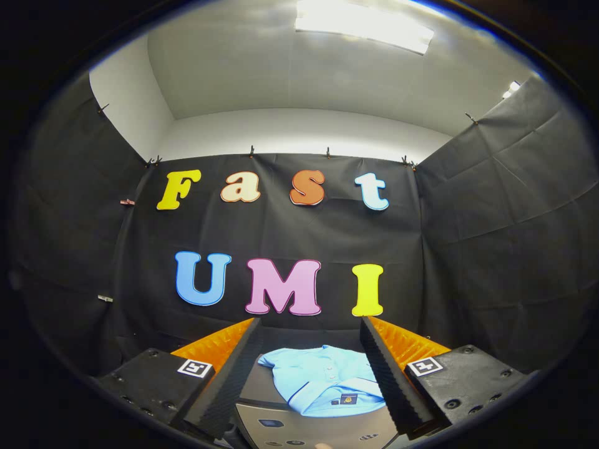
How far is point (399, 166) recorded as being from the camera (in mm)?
1176

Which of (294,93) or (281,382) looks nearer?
(281,382)

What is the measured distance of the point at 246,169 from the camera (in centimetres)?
121.0

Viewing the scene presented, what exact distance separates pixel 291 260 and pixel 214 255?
15.31 inches

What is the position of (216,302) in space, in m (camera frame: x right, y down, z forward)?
(-0.400, 0.419, 0.850)

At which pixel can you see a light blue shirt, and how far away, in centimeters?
[328, 380], 27.8 centimeters

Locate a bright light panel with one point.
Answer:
(362, 24)

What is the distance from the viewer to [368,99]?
1.862m

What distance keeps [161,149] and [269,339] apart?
247.3 centimetres

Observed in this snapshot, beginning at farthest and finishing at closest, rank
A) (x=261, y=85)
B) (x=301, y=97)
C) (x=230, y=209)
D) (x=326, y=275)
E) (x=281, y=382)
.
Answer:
(x=301, y=97) → (x=261, y=85) → (x=230, y=209) → (x=326, y=275) → (x=281, y=382)

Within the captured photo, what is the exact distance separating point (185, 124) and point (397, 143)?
2619mm

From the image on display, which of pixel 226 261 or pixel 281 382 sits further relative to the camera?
pixel 226 261

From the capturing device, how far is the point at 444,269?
2.520 feet

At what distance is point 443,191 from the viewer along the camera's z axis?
0.850m

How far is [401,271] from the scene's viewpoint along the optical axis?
3.008ft

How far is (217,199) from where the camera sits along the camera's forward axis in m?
1.106

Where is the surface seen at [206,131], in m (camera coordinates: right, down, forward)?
(-1.100, -1.248, 1.970)

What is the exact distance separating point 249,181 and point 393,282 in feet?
3.333

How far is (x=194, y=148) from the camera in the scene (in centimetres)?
185.4

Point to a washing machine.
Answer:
(308, 427)
